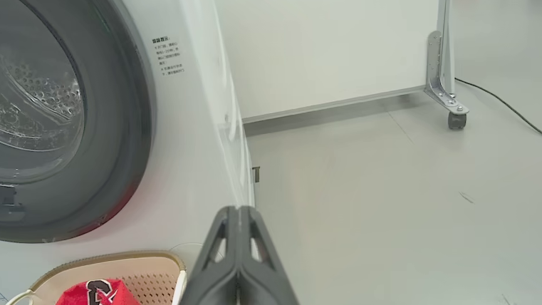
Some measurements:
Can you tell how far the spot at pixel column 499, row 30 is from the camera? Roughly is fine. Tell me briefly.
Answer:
Its depth is about 174cm.
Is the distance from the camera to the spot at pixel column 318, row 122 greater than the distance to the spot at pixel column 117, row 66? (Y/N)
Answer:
Y
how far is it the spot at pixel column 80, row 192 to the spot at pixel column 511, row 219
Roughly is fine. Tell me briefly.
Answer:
Roughly 77cm in a straight line.
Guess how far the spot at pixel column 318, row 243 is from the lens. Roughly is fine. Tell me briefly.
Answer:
Depth: 74cm.
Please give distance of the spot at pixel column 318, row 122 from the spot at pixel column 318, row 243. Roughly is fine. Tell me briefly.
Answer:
Close to 60cm.
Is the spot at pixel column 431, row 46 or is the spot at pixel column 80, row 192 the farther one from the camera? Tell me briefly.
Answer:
The spot at pixel column 431, row 46 is the more distant one.
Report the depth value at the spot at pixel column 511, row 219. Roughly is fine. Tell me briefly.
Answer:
71cm, roughly.
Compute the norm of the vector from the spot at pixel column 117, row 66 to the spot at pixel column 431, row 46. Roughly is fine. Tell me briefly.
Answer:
approx 97cm
